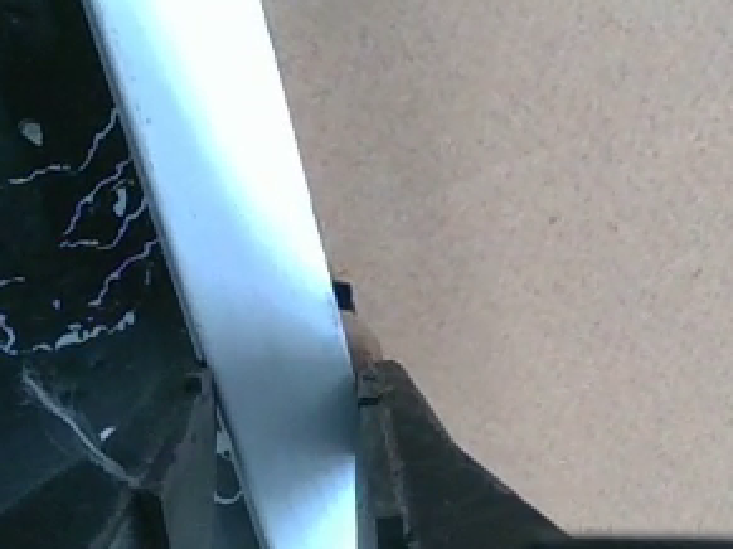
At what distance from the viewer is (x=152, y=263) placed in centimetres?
15.7

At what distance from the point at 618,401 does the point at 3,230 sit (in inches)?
4.10

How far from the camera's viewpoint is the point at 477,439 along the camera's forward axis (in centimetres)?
18.2

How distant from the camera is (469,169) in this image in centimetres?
15.9

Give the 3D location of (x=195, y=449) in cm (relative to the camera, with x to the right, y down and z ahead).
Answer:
(-1.7, 1.7, 10.6)

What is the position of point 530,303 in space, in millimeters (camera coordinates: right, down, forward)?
(26, 4, 173)

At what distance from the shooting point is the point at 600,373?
0.602 feet

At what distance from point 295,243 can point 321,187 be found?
0.049 ft

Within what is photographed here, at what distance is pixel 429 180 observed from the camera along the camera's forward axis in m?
0.158

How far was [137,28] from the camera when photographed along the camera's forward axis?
0.417 feet

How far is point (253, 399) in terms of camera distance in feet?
0.482

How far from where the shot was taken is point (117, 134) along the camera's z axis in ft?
0.482

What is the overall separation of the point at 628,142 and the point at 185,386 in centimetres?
7.8

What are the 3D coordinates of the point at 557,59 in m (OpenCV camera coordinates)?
(0.027, -0.031, 0.156)

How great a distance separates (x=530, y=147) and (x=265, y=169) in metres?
0.044

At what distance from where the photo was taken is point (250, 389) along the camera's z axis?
14.7 centimetres
